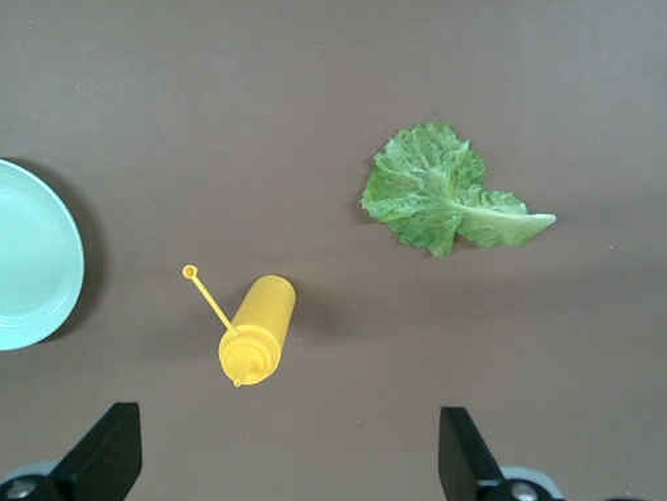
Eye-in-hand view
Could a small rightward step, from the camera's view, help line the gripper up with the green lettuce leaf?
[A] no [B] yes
[B]
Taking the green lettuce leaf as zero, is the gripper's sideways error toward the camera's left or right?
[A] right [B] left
[B]
